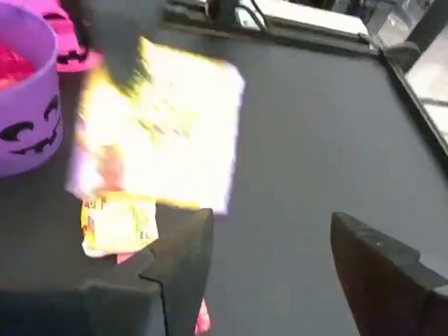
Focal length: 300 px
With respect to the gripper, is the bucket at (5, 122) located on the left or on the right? left
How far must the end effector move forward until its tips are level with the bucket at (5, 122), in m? 0.154 metres
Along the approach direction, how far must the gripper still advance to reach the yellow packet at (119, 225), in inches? 6.4 inches
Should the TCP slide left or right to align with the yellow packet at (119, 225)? left
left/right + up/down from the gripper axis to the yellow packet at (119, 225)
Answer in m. left 0.137 metres / down 0.100 metres
